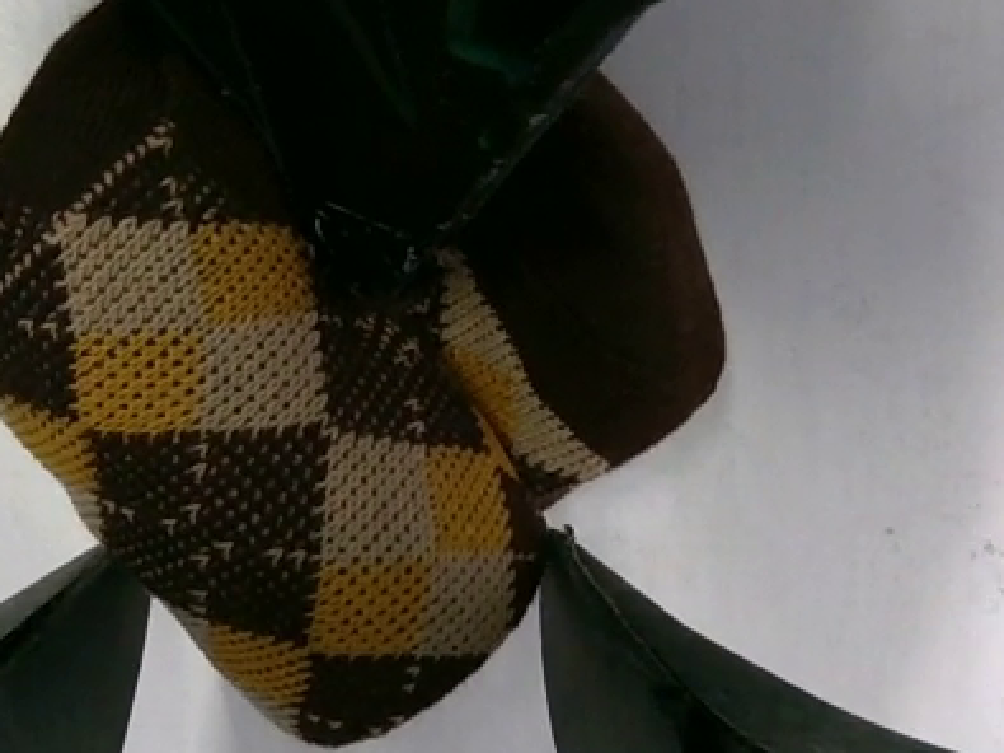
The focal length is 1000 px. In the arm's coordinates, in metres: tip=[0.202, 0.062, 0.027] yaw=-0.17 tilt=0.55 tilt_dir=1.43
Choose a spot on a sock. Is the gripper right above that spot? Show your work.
Sock: at (283, 446)
Going straight down, the gripper lands at: (341, 561)
Error right in the picture ≈ -0.005 m
Error up in the picture ≈ 0.027 m
Picture right, in the arm's axes = (cos(yaw), sin(yaw)) = (cos(-0.17), sin(-0.17)) = (0.986, -0.169)
Picture up, in the arm's axes = (-sin(yaw), cos(yaw)) = (0.169, 0.986)
Move = error right × picture right + error up × picture up = -0.005 × (0.986, -0.169) + 0.027 × (0.169, 0.986) = (0.000, 0.027) m
New position = tip + move = (0.202, 0.062) + (0.000, 0.027) = (0.202, 0.089) m
Length of the move = √(0.000² + 0.027²) = 0.027 m
Lined up (within 0.02 m)? 0.027 ≥ 0.02, so no
